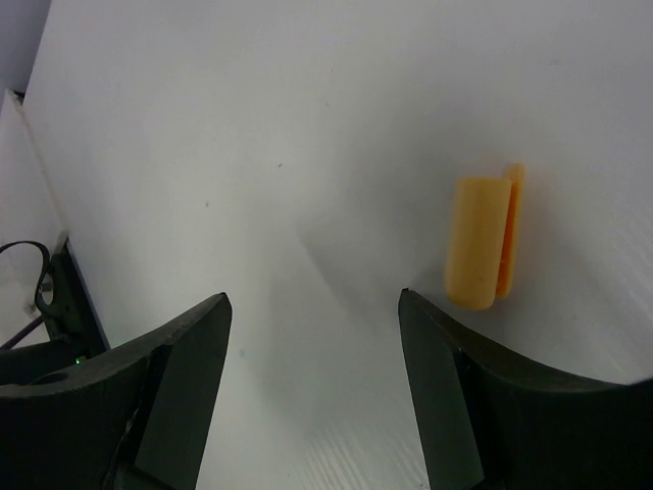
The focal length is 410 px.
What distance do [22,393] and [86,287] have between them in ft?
1.017

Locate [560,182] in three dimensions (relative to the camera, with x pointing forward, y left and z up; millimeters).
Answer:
(116, -67, 19)

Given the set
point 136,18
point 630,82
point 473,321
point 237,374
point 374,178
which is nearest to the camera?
point 630,82

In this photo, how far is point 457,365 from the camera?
0.083 m

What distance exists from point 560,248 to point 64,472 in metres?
0.127

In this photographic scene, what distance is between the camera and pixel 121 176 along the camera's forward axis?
0.279m

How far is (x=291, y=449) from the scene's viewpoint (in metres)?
0.192

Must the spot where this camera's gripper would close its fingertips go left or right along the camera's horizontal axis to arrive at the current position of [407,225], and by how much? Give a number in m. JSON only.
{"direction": "right", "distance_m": 0.034}

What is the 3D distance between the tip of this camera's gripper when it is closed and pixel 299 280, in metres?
0.034

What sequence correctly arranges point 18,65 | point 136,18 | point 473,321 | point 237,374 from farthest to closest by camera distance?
point 18,65 > point 136,18 > point 237,374 > point 473,321

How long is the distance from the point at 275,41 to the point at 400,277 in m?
0.121

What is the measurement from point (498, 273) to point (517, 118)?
1.87 inches

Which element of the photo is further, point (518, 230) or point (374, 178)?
point (374, 178)

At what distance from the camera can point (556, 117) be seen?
0.116m

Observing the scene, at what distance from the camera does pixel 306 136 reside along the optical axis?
0.174 m

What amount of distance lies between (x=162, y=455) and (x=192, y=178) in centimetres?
16.8

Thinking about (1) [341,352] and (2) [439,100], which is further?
(1) [341,352]

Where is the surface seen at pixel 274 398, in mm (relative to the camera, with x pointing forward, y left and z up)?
(196, 26, -74)

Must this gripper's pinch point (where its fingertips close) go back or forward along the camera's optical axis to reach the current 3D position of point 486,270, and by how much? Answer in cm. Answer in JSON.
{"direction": "back", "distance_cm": 3.4}

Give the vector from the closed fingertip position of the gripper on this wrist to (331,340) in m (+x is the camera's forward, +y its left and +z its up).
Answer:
(0.023, -0.006, -0.020)

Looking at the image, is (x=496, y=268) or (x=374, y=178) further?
(x=374, y=178)

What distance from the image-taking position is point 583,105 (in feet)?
0.367

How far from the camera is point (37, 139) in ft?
1.246

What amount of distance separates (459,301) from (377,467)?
86mm

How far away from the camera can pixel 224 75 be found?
0.673ft

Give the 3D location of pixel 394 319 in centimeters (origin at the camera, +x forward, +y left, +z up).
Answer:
(15.3, -2.5, -2.7)

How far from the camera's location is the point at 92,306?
0.323 meters
